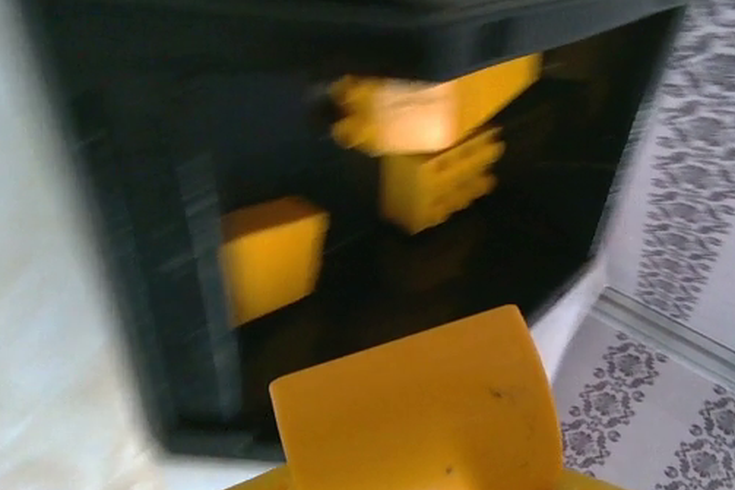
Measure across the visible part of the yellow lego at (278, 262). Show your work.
Real span ≈ 3.4 cm
Endpoints: (267, 202), (287, 304)
Apparent span = √((287 − 267)² + (304 − 202)²) = 104 px
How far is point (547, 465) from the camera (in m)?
0.082
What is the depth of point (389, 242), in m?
0.235
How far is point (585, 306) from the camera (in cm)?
68.1
